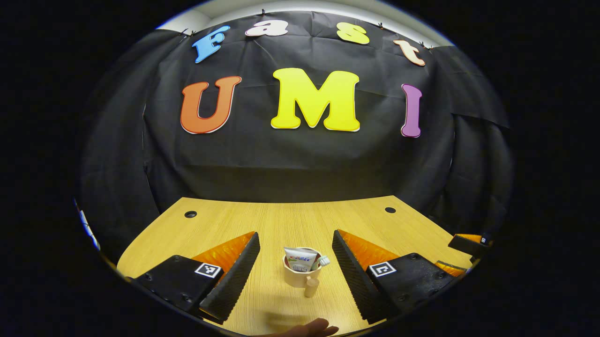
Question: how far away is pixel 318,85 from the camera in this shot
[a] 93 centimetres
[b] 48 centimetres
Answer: b

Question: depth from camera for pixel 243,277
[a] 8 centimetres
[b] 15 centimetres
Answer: a

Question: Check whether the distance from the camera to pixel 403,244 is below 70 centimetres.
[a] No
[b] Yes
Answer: b

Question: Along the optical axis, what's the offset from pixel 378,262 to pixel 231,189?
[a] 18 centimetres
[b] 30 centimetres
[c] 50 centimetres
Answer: c

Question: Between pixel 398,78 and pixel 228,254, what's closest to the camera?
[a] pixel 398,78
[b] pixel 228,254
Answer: b

